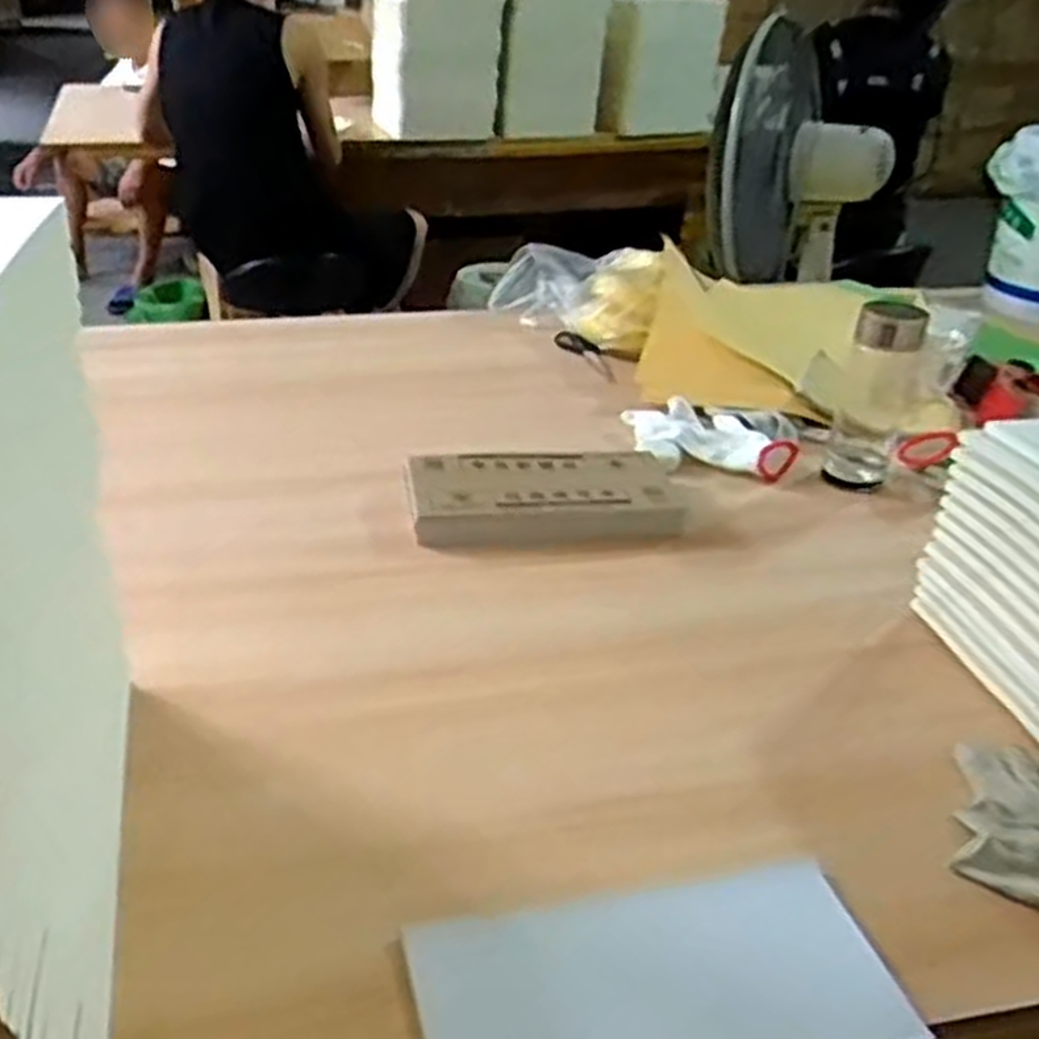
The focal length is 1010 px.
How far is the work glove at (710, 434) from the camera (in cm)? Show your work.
Opposite edges: (621, 420), (799, 445)
Real size ~ 20.7 cm
Apparent size = sqrt((799 - 621)**2 + (445 - 420)**2) = 180 px
Depth = focal length * real size / apparent size = 1010 * 20.7 / 180 = 116.2 cm
